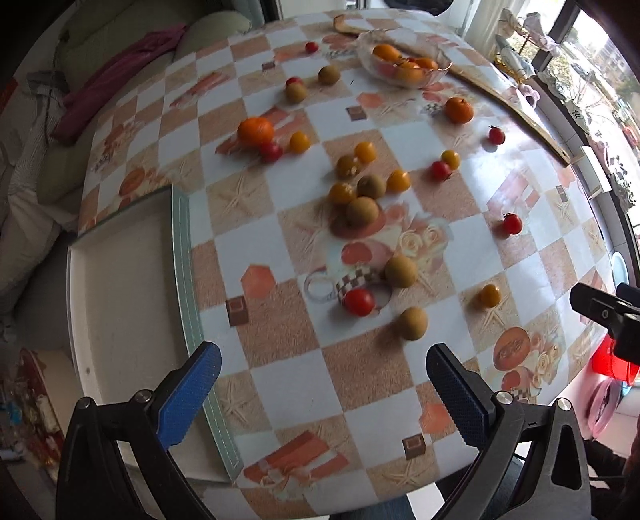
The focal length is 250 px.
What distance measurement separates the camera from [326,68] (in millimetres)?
228

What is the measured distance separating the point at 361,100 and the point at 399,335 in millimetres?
265

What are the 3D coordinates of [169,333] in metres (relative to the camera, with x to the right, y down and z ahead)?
(-0.150, 0.060, 0.204)

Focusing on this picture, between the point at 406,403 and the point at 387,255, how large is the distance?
0.434 feet

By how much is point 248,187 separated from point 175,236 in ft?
0.285

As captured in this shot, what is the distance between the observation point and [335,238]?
0.215 metres

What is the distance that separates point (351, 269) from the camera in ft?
0.687

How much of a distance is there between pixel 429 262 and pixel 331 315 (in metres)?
0.100

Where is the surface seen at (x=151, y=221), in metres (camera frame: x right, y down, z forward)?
(-0.195, -0.058, 0.228)

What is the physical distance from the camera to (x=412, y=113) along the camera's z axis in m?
0.237

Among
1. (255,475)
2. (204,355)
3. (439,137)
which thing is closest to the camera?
(204,355)

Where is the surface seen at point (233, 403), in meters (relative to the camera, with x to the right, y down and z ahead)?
(-0.082, 0.120, 0.194)

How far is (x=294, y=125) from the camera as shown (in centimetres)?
24.0

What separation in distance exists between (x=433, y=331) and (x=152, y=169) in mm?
370

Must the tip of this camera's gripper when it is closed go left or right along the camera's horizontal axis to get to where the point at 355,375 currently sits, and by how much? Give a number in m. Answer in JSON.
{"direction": "right", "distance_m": 0.028}

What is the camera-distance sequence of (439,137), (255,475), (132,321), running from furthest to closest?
(439,137) > (132,321) > (255,475)

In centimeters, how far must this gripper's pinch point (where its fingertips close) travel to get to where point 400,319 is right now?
8.4

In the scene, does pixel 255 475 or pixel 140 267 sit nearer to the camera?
pixel 255 475

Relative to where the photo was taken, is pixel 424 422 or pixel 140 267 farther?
pixel 140 267

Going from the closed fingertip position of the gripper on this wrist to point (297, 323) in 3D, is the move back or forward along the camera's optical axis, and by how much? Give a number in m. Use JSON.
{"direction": "forward", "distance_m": 0.074}

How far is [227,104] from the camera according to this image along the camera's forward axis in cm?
25.4

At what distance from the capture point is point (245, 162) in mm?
234

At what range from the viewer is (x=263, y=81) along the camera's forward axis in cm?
25.8

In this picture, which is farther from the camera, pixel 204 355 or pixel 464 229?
pixel 464 229

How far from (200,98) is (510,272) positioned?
0.456 m

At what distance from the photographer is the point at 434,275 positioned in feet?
0.670

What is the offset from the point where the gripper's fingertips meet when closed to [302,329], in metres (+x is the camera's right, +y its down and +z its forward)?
(-0.016, 0.013, 0.073)
